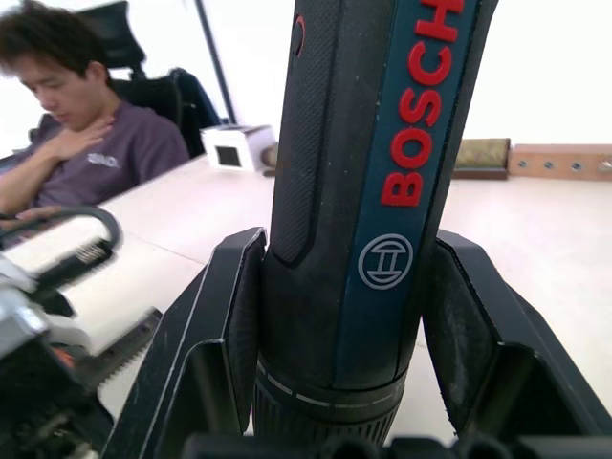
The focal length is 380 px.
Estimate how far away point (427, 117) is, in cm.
6.3
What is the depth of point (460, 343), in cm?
6.8
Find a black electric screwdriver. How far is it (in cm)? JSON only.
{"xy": [381, 71], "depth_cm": 5.9}
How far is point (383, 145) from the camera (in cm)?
6.2
